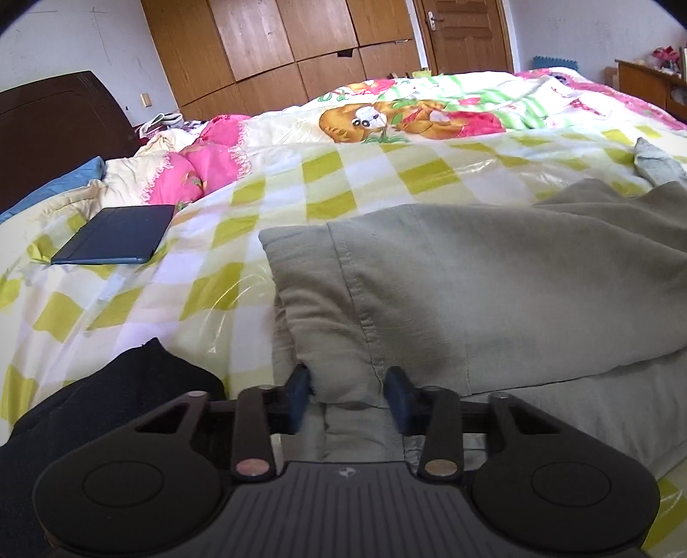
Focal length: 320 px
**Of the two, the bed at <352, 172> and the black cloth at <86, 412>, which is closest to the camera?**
The black cloth.

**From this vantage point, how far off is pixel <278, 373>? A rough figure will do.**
0.18 m.

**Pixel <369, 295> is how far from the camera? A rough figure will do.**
0.15 m.

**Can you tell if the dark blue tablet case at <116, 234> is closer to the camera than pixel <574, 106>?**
Yes.

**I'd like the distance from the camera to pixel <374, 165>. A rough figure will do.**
0.37 m.

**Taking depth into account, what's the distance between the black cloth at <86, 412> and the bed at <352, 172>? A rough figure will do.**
0.36 m.

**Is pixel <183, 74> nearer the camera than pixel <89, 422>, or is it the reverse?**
Pixel <89, 422>.

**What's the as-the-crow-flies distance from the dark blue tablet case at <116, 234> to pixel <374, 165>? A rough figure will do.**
0.38 m.

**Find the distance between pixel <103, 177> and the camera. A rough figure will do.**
0.52 m.

